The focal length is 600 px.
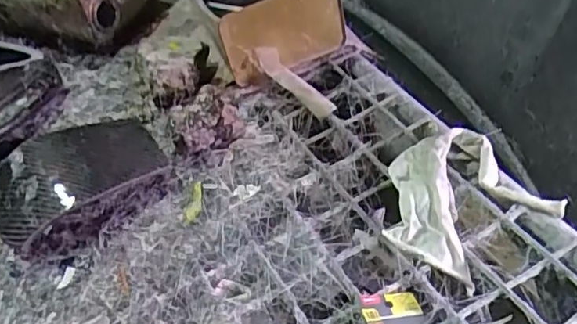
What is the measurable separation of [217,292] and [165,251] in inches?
2.90

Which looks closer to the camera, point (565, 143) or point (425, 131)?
point (425, 131)

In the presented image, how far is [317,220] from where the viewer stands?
0.611m

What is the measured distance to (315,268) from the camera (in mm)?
564

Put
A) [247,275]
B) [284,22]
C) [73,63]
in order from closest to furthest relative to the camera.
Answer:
[247,275]
[284,22]
[73,63]

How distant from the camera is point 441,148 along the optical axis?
0.621m

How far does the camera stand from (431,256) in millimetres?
549

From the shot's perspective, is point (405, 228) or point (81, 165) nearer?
point (405, 228)

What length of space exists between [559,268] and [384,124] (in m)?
0.260

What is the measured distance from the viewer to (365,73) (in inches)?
30.12

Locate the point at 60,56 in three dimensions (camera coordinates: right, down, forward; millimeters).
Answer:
(-341, -158, 901)

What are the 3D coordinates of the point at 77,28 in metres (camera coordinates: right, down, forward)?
(-0.308, -0.196, 0.880)

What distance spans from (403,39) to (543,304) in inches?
49.95

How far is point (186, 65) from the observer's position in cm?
77.4

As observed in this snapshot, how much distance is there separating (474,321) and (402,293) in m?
0.064

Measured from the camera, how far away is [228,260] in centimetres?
58.8

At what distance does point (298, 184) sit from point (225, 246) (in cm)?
11.1

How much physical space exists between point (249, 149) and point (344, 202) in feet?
0.453

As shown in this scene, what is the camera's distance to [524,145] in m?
1.328

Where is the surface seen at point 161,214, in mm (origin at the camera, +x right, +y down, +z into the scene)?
(-135, 56, 640)

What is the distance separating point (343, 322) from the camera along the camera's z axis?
1.708 feet

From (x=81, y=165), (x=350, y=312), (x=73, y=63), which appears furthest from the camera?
(x=73, y=63)

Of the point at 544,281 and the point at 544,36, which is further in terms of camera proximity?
the point at 544,36
